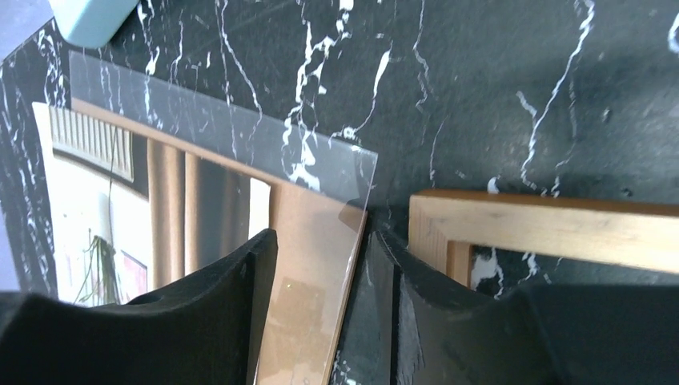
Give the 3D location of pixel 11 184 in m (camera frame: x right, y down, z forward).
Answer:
(-0.430, -0.015, 0.450)

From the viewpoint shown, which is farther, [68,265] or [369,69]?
[68,265]

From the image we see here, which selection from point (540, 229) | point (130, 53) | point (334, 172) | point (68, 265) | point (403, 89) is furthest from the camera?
point (68, 265)

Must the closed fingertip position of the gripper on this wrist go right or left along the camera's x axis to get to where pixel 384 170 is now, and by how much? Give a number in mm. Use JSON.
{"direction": "right", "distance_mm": 28}

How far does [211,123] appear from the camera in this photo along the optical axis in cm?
21.3

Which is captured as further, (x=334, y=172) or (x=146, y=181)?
(x=146, y=181)

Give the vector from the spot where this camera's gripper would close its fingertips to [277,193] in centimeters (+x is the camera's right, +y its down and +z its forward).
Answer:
(-2.6, -1.9, 4.1)

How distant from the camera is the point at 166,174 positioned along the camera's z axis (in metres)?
0.24

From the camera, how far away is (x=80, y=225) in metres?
0.34

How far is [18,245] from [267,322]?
0.48m

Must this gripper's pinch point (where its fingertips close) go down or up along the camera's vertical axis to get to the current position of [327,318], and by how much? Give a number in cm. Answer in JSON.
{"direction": "down", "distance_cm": 4.6}

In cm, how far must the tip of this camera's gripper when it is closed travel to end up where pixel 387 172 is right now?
4.1

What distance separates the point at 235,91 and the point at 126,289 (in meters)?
0.22

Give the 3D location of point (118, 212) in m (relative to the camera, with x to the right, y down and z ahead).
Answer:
(-0.186, 0.014, 0.289)

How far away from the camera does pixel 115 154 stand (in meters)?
0.28

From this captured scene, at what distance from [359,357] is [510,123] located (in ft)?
0.43

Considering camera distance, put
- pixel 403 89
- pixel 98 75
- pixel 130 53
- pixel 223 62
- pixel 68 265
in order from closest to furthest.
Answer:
pixel 403 89 → pixel 223 62 → pixel 130 53 → pixel 98 75 → pixel 68 265

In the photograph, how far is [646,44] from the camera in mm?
102

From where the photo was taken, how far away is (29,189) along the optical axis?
0.42m

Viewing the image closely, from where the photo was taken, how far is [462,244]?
0.13 m

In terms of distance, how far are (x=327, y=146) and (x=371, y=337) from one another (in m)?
0.10

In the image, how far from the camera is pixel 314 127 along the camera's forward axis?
173 millimetres

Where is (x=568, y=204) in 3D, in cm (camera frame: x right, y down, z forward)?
(7.2, 0.3, 10.9)

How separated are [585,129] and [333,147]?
0.330 feet

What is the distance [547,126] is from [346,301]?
0.12 metres

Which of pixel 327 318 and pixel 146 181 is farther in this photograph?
pixel 146 181

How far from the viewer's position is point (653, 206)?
0.10 m
